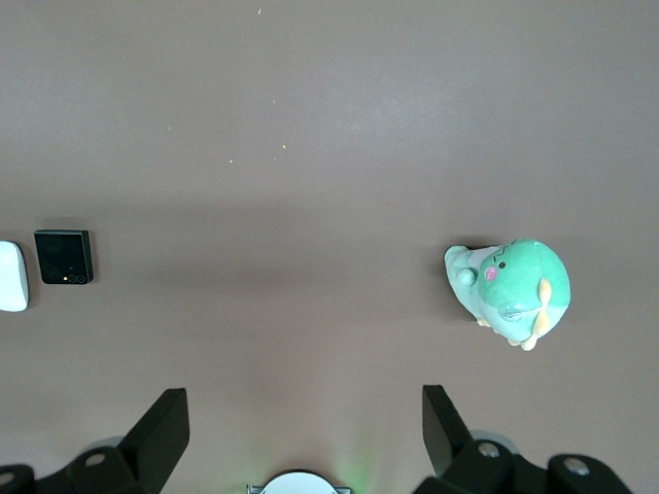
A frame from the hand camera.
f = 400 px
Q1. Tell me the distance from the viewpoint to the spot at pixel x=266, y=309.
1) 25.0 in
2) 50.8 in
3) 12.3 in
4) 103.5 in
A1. 1) 25.0 in

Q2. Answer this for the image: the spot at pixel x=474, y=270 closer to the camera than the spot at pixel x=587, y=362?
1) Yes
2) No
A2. 1) Yes

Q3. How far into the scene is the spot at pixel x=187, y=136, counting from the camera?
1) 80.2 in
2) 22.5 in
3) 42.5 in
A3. 2) 22.5 in

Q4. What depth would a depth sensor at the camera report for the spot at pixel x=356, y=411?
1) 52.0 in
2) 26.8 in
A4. 2) 26.8 in

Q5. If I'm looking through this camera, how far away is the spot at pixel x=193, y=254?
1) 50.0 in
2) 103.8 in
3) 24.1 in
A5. 3) 24.1 in

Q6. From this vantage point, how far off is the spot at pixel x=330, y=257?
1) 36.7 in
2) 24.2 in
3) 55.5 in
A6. 2) 24.2 in

